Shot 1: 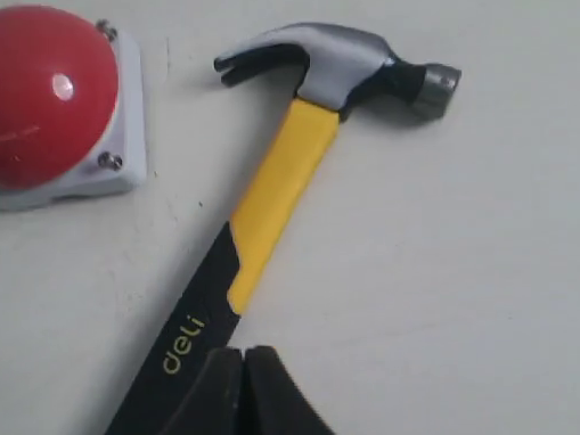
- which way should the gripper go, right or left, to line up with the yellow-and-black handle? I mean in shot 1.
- left
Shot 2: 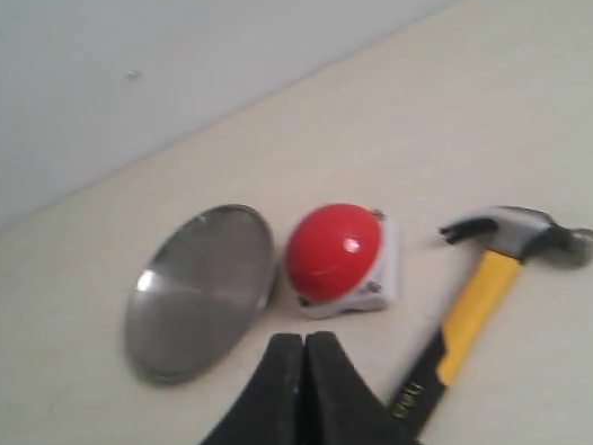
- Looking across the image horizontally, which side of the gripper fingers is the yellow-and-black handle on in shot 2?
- right
